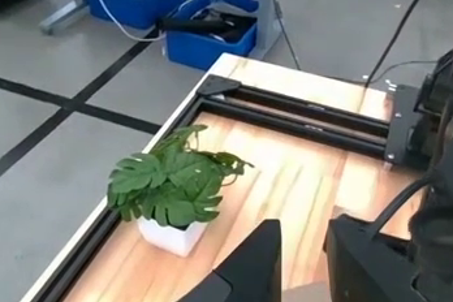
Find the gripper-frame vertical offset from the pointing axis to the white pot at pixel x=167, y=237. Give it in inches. down: 7.1 inches
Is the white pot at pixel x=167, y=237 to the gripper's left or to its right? left
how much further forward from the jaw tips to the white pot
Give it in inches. 12.7 inches
